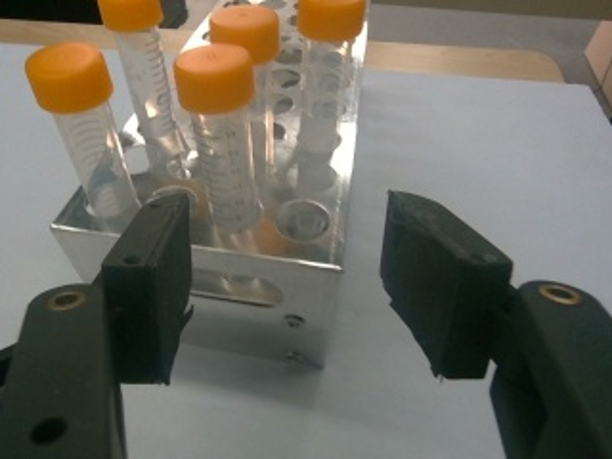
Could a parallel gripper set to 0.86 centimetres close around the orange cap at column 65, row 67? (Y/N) N
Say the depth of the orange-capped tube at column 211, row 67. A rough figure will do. about 10 centimetres
